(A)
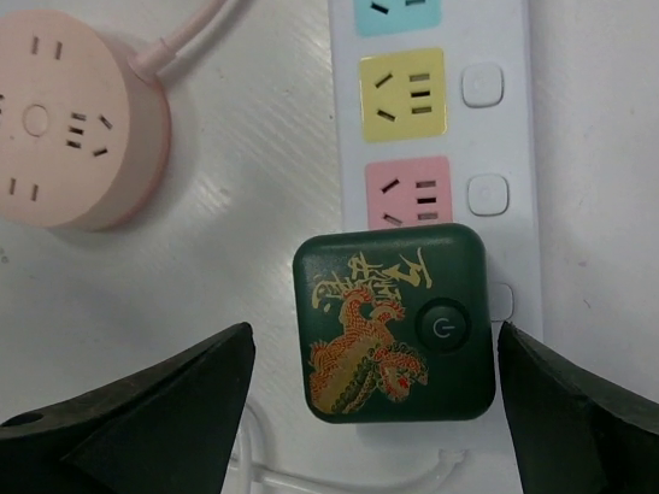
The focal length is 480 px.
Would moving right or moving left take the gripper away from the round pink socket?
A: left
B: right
B

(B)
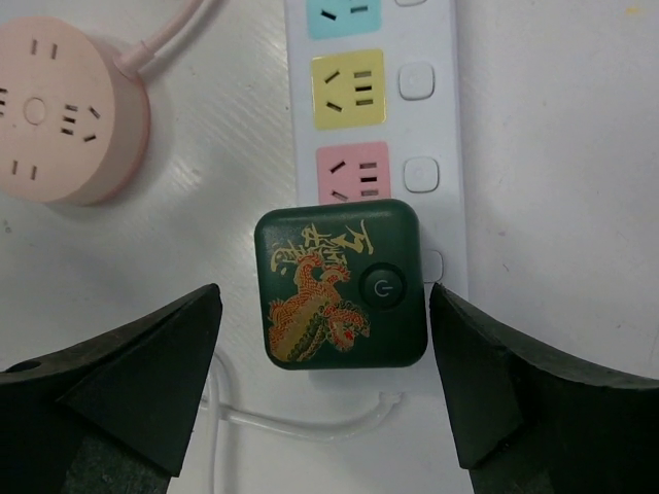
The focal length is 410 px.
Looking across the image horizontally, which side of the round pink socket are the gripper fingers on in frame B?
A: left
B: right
B

